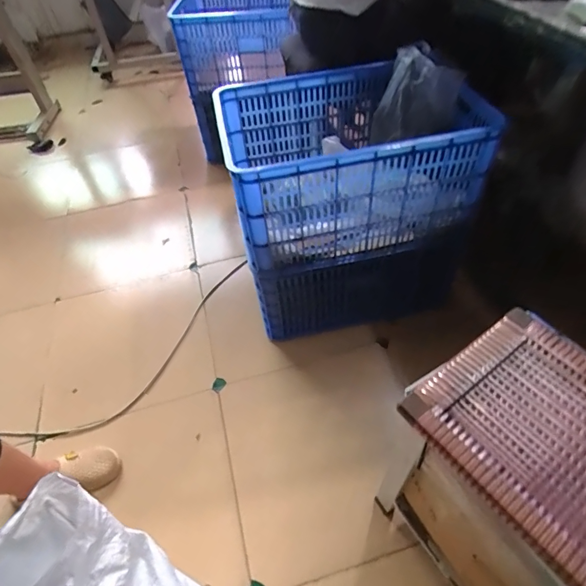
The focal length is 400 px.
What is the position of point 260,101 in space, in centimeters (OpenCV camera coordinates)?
(-8.4, -49.5, 102.5)

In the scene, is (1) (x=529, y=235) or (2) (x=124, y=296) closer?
(1) (x=529, y=235)

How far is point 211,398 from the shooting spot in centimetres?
111.6

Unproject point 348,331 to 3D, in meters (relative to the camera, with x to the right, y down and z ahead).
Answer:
(0.165, 0.114, 1.187)

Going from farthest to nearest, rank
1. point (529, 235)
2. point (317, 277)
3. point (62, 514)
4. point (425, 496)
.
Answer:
1. point (529, 235)
2. point (317, 277)
3. point (425, 496)
4. point (62, 514)

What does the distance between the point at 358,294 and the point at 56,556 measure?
2.855 feet

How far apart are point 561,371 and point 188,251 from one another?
1.28 metres

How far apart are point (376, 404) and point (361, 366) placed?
0.374ft

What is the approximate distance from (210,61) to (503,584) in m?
1.70

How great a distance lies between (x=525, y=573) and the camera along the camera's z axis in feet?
1.52

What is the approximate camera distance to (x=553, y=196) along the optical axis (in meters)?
1.07

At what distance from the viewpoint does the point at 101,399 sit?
45.04 inches

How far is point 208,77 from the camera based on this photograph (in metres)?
1.52

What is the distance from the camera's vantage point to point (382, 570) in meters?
0.83

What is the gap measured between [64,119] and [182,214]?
1.11 meters

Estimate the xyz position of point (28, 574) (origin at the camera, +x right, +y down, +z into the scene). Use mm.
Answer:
(-314, 336, 473)

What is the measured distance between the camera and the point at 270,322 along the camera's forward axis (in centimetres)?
117.1

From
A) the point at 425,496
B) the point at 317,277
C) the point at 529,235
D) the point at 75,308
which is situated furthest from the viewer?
the point at 75,308

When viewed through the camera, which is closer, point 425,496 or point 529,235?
point 425,496

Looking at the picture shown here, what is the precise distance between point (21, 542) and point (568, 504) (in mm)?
597

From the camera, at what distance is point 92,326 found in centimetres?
133.7

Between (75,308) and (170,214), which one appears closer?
(75,308)

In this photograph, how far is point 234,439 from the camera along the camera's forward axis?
1042 millimetres
